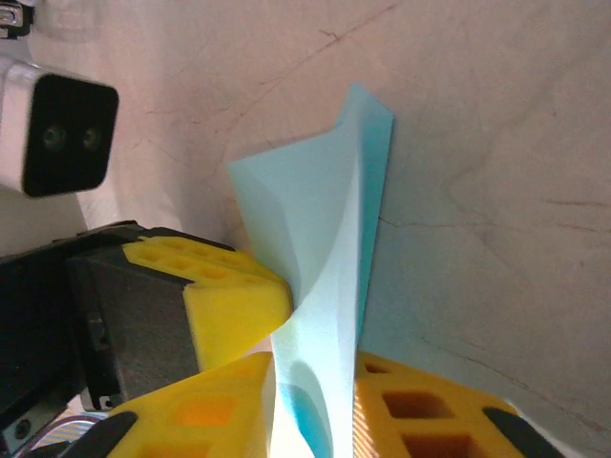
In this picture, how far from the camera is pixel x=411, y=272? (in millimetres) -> Its depth is about 98 millimetres.
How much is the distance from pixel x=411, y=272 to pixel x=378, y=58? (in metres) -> Somewhere around 0.054 metres.
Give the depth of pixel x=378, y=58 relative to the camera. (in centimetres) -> It's 8.9 centimetres away.
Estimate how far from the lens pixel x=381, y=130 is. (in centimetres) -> Pixel x=381, y=130 sits about 9.3 centimetres away.
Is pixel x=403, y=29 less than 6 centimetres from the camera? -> Nope.
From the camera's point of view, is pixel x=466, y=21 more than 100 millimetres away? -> Nope.
